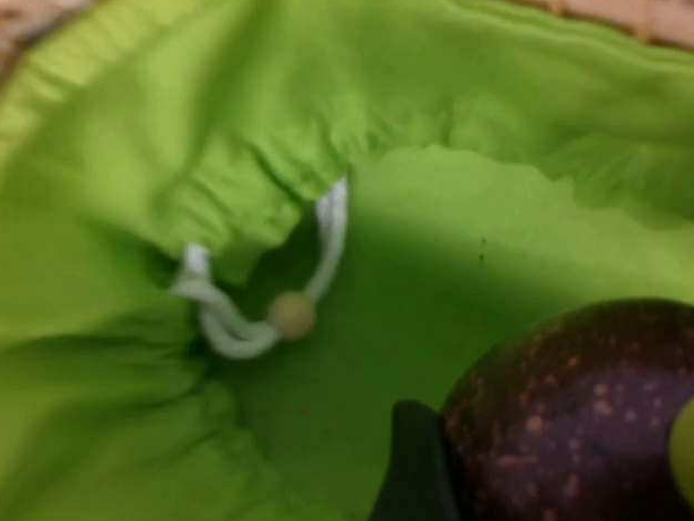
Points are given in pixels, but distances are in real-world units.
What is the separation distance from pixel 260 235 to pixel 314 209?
24mm

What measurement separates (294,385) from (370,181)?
2.69 inches

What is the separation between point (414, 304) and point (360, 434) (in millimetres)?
44

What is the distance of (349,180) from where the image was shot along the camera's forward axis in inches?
8.29

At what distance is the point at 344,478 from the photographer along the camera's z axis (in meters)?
0.21

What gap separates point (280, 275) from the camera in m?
0.21

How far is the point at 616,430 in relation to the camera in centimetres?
9.6

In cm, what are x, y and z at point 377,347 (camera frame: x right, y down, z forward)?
(1.0, 2.7, 20.9)

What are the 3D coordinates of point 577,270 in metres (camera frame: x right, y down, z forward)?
(0.072, 0.003, 0.209)

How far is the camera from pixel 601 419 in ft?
0.32

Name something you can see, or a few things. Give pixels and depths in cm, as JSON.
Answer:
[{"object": "bead", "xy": [287, 316], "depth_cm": 20.2}, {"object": "fruit", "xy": [577, 415], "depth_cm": 9.9}]

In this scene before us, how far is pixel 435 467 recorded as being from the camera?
89 mm

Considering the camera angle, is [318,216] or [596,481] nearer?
[596,481]

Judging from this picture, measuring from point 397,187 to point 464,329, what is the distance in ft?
0.16

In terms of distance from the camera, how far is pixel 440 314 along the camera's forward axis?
8.19 inches

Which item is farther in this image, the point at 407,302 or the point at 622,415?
the point at 407,302

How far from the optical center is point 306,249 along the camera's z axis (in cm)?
21.3
